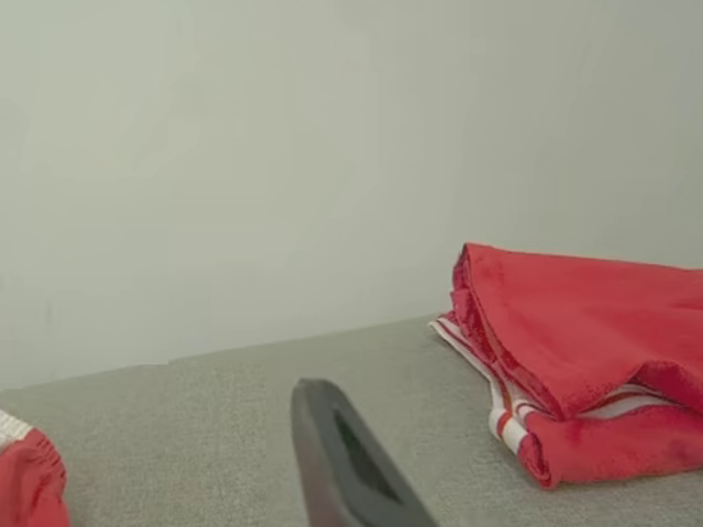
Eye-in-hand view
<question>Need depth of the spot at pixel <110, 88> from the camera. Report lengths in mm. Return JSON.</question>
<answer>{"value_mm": 576}</answer>
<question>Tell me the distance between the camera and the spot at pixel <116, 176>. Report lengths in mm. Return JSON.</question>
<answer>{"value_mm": 591}</answer>
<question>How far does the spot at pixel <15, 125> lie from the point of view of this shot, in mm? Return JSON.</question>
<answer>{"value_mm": 565}</answer>
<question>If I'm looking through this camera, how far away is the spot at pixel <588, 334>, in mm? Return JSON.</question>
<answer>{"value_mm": 352}</answer>
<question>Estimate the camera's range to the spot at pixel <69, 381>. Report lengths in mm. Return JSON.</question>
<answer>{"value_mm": 450}</answer>
